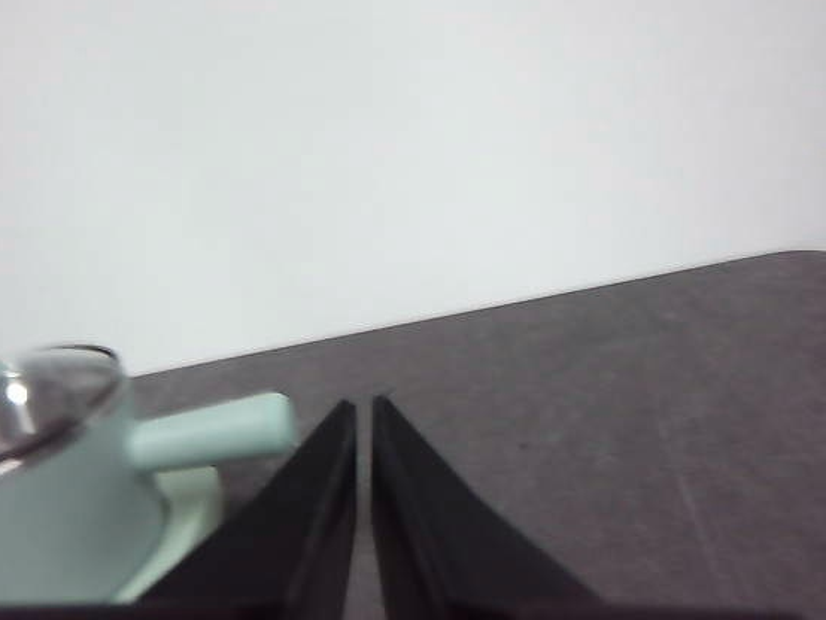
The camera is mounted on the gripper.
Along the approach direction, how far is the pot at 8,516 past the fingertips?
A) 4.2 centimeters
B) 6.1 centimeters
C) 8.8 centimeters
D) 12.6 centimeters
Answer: D
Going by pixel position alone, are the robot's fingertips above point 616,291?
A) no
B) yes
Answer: A
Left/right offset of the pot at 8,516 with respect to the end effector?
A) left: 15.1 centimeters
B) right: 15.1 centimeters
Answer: A
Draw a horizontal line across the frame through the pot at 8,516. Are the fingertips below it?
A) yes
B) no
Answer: B
